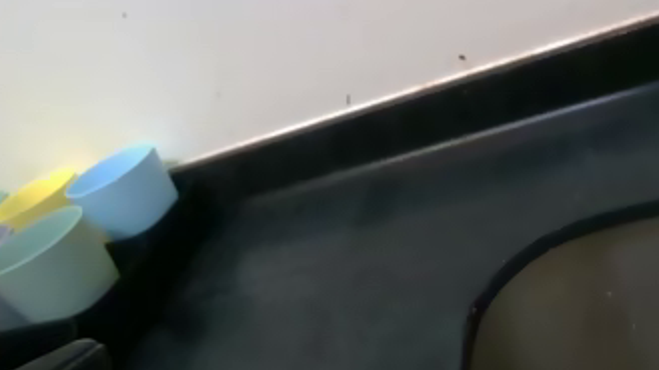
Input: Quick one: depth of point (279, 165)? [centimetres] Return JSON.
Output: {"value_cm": 56.1}
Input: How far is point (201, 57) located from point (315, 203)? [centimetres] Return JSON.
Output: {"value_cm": 15.1}
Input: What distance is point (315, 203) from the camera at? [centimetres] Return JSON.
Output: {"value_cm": 52.5}
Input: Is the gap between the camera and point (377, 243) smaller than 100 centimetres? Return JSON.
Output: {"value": true}
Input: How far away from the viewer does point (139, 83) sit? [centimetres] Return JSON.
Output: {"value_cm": 57.8}
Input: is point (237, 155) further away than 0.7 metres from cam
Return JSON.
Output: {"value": false}
